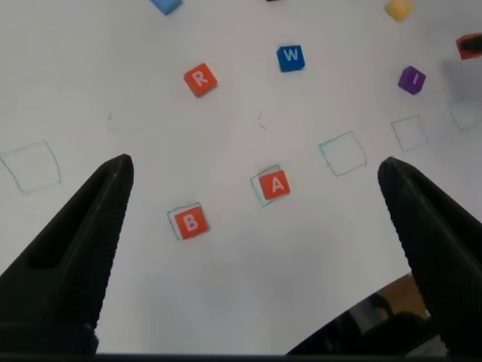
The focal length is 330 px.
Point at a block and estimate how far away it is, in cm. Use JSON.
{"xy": [201, 81], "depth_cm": 39.6}
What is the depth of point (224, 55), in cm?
42.5
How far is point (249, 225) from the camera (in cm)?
40.3
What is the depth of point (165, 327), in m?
0.365
